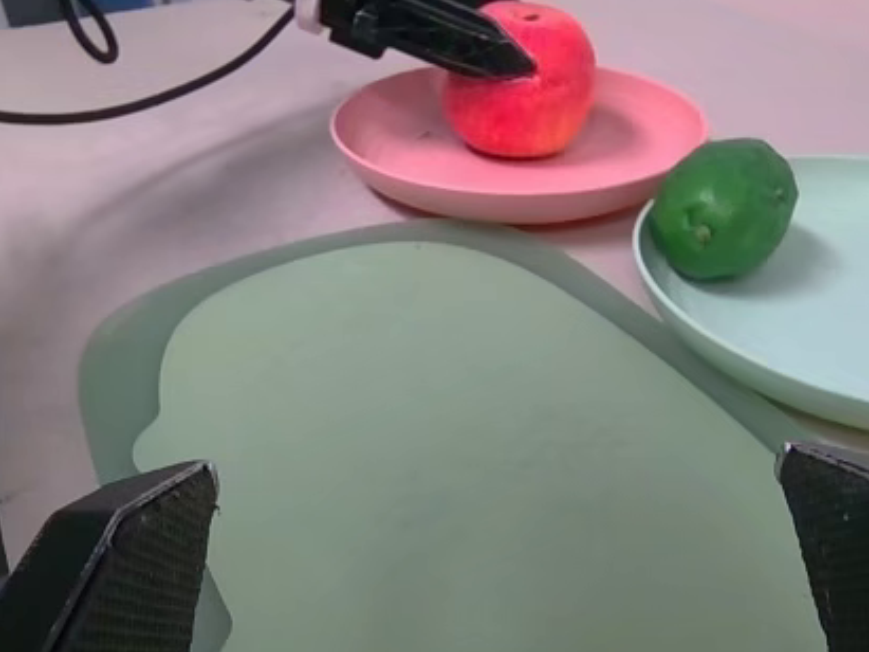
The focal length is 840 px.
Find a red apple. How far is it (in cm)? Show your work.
Pixel: (529, 117)
Opposite edges: (489, 154), (560, 12)
Span in the image = √((560 − 489)² + (154 − 12)²) = 159 px
Real span ≈ 7.4 cm
Distance from the camera = focal length × real span / span in the image = 840 × 7.4 / 159 = 39.1 cm
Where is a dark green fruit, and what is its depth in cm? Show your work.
Pixel: (717, 223)
Opposite edges: (670, 264), (779, 155)
Span in the image = √((779 − 670)² + (264 − 155)²) = 154 px
Real span ≈ 5.9 cm
Distance from the camera = focal length × real span / span in the image = 840 × 5.9 / 154 = 32.2 cm
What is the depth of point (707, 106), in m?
0.487
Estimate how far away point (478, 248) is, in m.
0.372
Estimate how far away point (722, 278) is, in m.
0.343
